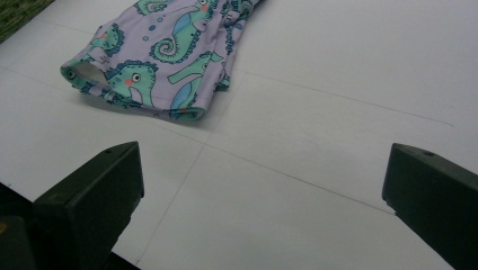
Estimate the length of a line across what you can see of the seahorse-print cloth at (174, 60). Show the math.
Physical size ≈ 15.4 cm
Opposite edges: (71, 60), (232, 60)
Apparent size = 232 - 71 = 161 px
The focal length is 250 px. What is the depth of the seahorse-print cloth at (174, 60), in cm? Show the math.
Distance = focal length × physical size / apparent size = 250 × 15.4 / 161 = 23.9 cm
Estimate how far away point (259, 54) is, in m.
0.271
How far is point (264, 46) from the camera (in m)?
0.276
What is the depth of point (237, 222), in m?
0.185
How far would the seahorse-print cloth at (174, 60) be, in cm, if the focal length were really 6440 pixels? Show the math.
Distance = focal length × physical size / apparent size = 6440 × 15.4 / 161 = 616.0 cm
